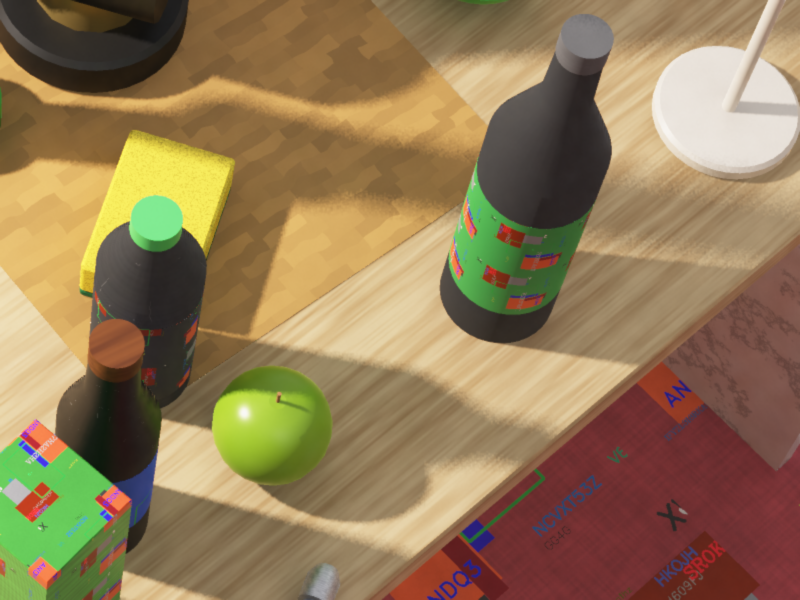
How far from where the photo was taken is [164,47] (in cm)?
180.5

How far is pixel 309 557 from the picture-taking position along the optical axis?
167.8 cm

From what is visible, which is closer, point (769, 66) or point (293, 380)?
point (293, 380)

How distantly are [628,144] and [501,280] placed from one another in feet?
0.672

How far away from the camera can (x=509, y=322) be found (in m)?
1.742

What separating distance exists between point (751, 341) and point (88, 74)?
2.847 ft

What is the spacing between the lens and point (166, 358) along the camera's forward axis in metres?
1.649

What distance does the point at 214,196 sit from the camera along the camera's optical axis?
174.6 centimetres

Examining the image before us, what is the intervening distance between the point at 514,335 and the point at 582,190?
178 mm

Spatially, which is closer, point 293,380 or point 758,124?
point 293,380

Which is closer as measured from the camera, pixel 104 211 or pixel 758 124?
pixel 104 211

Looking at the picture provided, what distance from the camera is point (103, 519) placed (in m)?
1.445

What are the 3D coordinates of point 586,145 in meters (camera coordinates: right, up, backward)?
(0.109, 0.090, -1.589)

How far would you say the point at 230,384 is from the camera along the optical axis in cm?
167.1

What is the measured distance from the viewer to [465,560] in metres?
2.476

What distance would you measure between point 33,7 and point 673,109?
436mm

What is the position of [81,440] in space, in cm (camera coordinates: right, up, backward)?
(-17.8, -7.9, -152.9)
